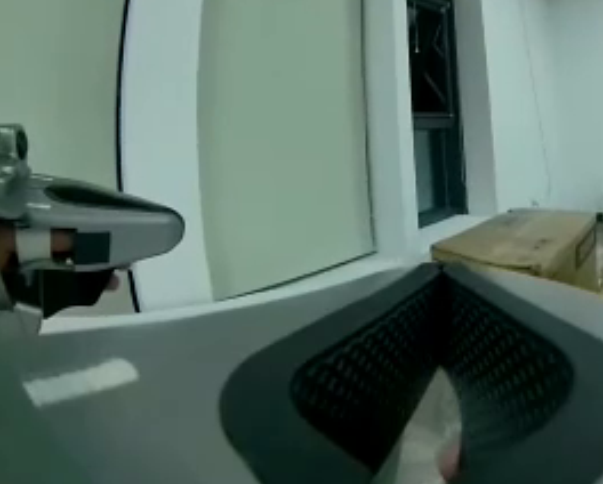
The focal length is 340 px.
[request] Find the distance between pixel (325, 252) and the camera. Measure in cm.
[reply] About 152.0 cm from the camera.
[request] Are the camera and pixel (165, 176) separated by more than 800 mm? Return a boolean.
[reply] True
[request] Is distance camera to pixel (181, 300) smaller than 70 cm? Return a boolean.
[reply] False
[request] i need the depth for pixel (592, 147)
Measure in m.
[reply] Roughly 2.156 m from the viewpoint.
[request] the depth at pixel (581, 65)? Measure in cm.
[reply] It's about 198.7 cm away.
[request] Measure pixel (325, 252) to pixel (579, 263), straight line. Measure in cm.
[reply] Straight line: 101.8 cm.
